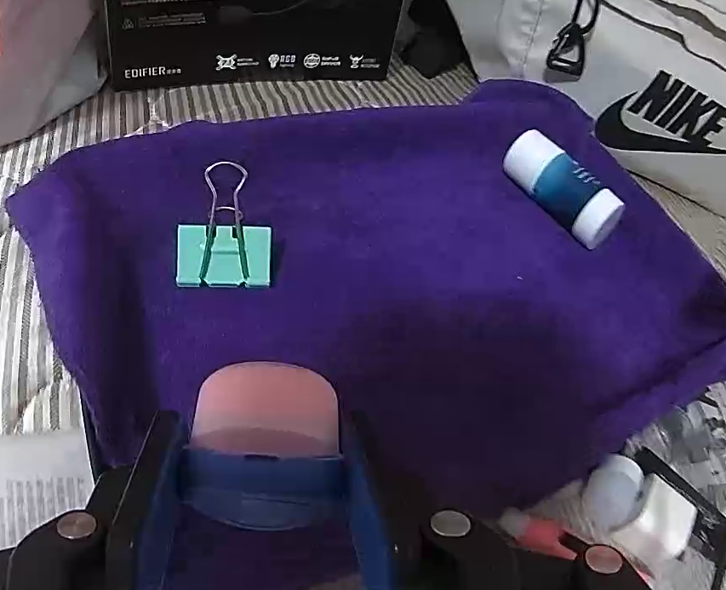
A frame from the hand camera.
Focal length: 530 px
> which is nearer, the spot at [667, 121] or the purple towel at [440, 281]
I'd say the purple towel at [440, 281].
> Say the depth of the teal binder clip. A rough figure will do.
Depth: 22 cm.
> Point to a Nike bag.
[644, 42]
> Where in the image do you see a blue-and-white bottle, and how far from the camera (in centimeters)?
[565, 187], 29 cm
